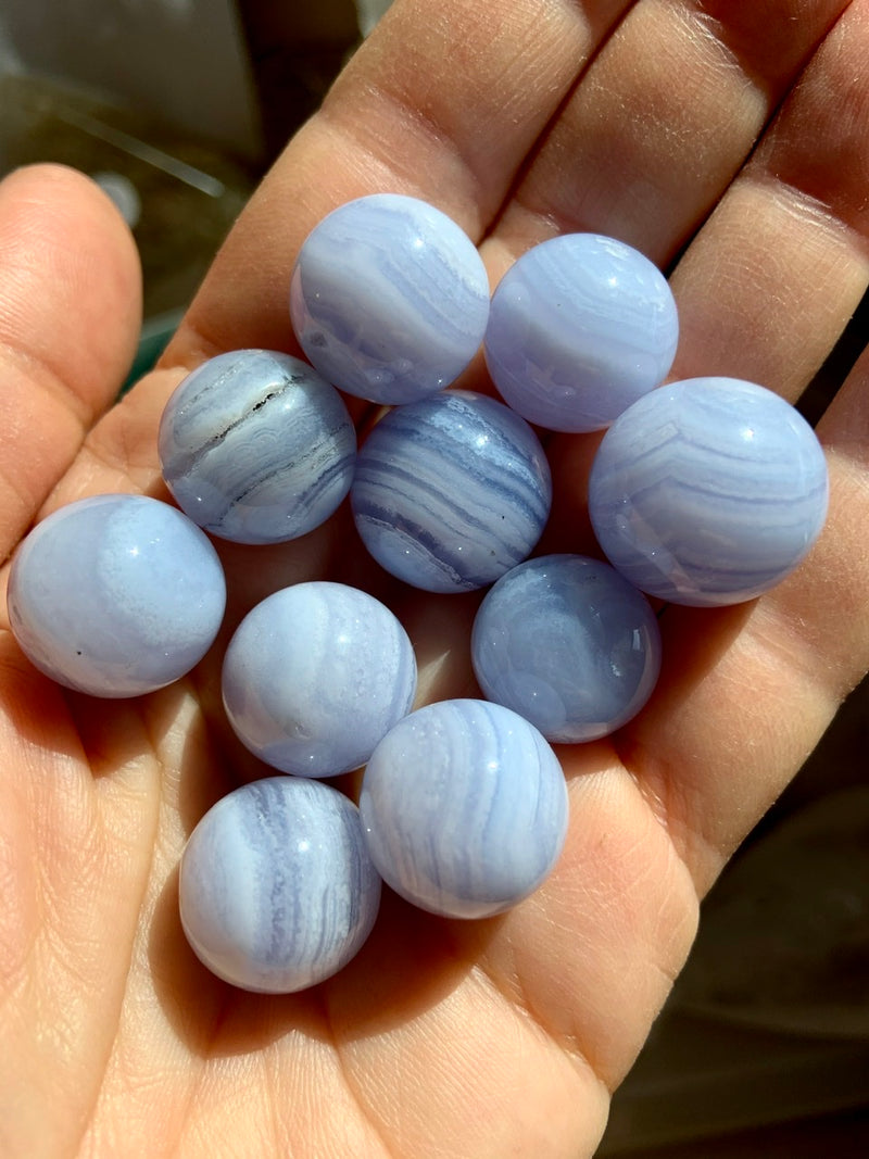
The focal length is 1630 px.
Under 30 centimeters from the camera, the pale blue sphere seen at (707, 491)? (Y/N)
Y
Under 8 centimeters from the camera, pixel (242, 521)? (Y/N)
N
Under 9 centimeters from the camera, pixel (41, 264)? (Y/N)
N
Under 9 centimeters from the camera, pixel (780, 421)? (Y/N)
N
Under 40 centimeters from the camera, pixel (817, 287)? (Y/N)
Y
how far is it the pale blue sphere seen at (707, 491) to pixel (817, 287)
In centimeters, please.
3.0
